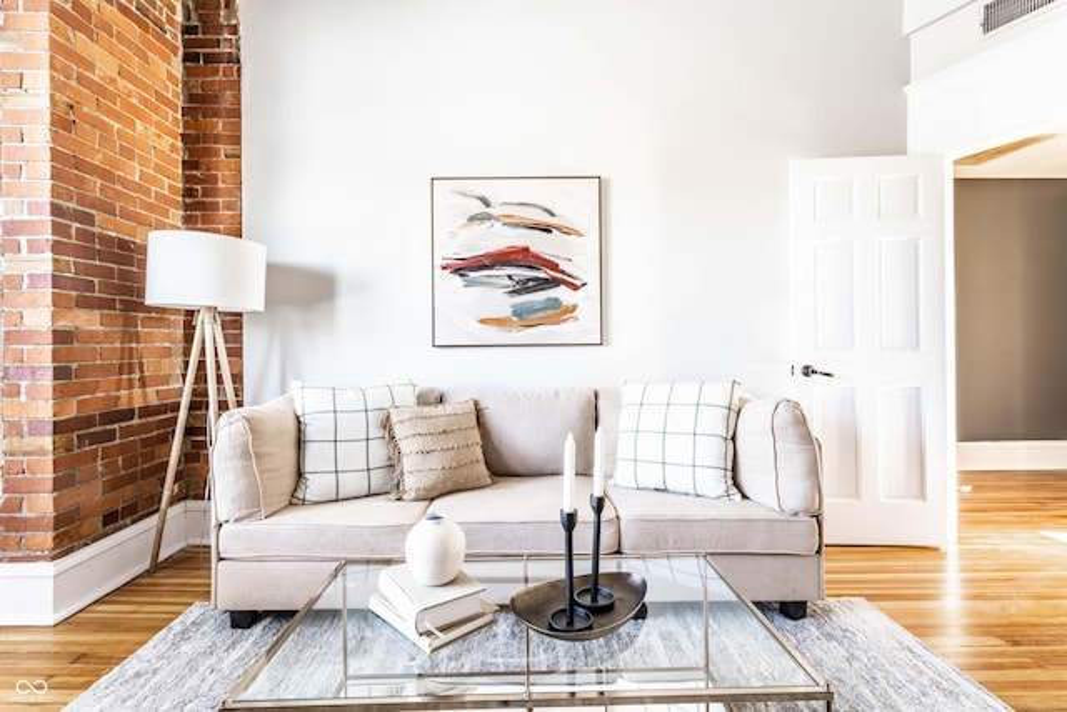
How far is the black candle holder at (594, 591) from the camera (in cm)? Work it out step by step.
Edges: (592, 494), (604, 613)
Real size ≈ 29.2 cm
Size in pixels = √((604 - 592)² + (613 - 494)²) = 120 px
Focal length ≈ 590 px
Depth = focal length × real size / size in pixels = 590 × 29.2 / 120 = 143.6 cm
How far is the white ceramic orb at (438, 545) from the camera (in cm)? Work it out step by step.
Edges: (434, 512), (434, 586)
Real size ≈ 18.4 cm
Size in pixels = 586 - 512 = 74 px
Depth = focal length × real size / size in pixels = 590 × 18.4 / 74 = 146.7 cm
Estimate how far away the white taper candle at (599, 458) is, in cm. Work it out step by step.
Edges: (600, 428), (598, 497)
Real size ≈ 15.7 cm
Size in pixels = √((600 - 598)² + (497 - 428)²) = 69 px
Depth = focal length × real size / size in pixels = 590 × 15.7 / 69 = 134.2 cm
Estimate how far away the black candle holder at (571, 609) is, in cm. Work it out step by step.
Edges: (571, 509), (570, 633)
Real size ≈ 28.7 cm
Size in pixels = √((571 - 570)² + (633 - 509)²) = 124 px
Depth = focal length × real size / size in pixels = 590 × 28.7 / 124 = 136.6 cm
